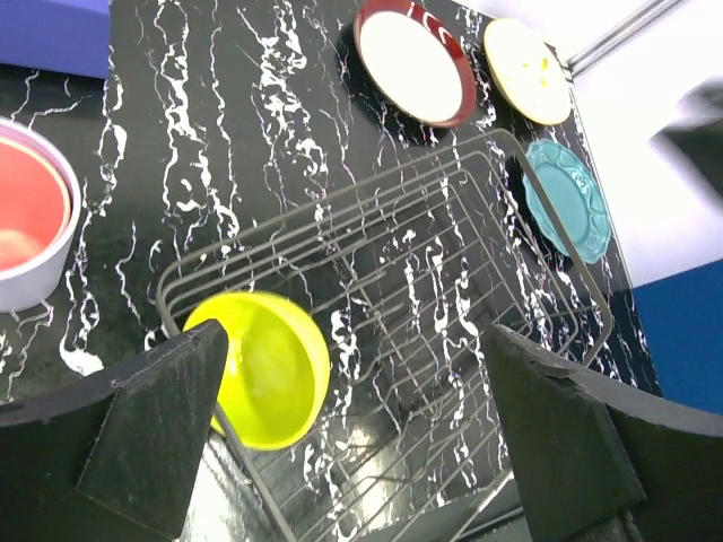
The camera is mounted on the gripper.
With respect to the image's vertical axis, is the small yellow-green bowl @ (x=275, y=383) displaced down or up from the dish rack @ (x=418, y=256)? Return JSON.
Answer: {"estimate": "down"}
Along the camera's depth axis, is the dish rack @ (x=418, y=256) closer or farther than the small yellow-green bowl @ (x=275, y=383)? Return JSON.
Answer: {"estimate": "farther"}
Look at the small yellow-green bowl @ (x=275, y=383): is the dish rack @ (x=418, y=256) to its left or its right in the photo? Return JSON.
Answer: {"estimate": "right"}
